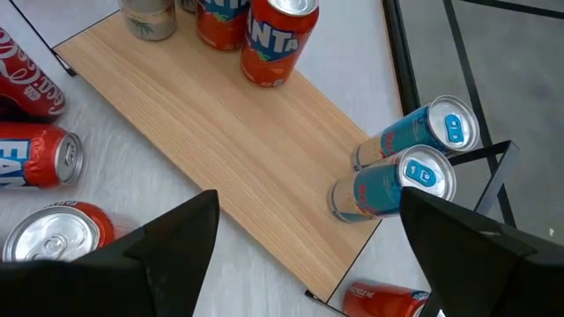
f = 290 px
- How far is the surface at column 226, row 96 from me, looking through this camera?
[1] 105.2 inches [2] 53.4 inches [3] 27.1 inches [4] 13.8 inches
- 4
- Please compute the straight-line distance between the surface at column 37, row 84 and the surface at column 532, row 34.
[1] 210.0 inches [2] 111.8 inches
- 2
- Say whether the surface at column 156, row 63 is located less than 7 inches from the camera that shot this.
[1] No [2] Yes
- 1
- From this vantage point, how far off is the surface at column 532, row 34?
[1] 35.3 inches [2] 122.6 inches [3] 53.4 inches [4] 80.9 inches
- 4
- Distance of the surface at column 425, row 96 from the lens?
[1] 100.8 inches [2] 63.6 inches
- 2
